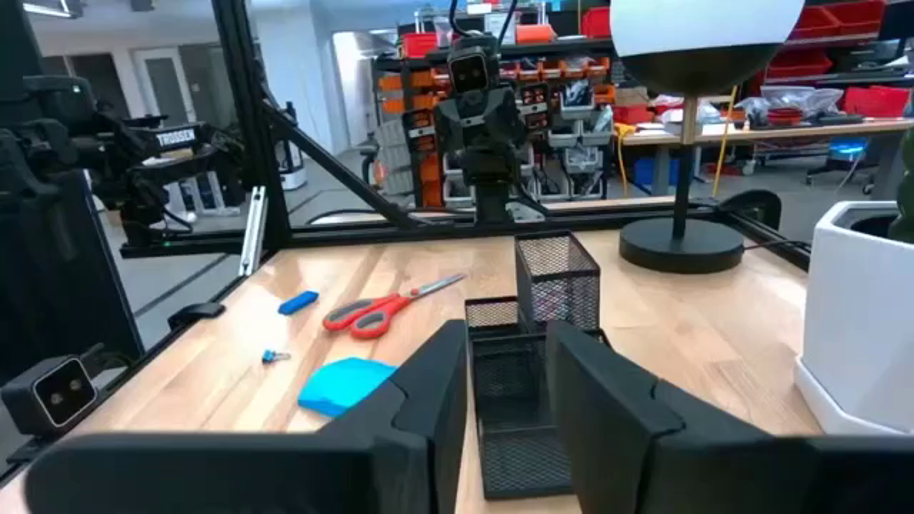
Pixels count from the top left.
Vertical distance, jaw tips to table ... 18.8 cm
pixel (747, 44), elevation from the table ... 24.9 cm
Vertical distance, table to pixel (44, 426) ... 1.8 cm
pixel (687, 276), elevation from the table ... 0.0 cm
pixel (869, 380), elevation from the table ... 6.1 cm
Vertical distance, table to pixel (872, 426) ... 3.0 cm
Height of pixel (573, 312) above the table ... 7.0 cm
